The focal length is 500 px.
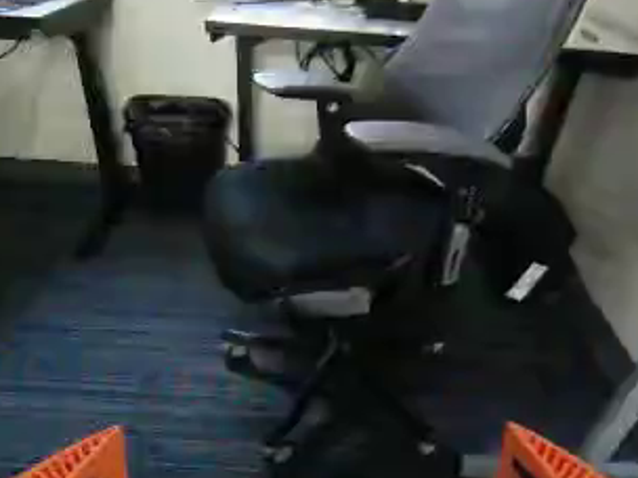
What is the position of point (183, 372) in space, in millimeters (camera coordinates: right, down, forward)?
(-373, 365, 1318)

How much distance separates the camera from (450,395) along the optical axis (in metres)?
1.320

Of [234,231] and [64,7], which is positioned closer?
[234,231]

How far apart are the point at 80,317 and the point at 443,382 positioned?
1.093 meters

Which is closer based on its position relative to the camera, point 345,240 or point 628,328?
point 345,240

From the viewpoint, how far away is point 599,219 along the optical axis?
1673mm

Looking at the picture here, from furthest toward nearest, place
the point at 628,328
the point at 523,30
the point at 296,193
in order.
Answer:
1. the point at 628,328
2. the point at 296,193
3. the point at 523,30

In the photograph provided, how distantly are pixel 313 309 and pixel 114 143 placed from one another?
56.09 inches

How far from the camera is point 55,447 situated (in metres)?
1.081

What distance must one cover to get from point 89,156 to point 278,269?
1.689m

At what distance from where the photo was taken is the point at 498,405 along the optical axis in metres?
1.300

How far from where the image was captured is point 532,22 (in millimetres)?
850

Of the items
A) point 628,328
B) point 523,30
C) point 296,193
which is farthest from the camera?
point 628,328

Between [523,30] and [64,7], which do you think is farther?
[64,7]

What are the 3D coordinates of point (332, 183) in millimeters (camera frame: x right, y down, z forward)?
(27, -114, 1114)

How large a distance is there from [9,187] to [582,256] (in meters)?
2.255

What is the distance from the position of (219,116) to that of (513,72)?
1.358 metres

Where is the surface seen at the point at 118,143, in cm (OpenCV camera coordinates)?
(-83.6, -38.6, 214.3)

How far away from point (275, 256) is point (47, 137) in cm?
174.4

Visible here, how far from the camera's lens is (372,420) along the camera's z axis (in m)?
1.224

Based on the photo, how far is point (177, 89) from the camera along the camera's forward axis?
2069 millimetres

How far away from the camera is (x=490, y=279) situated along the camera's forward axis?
5.981 feet

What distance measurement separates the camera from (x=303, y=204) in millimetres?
1033
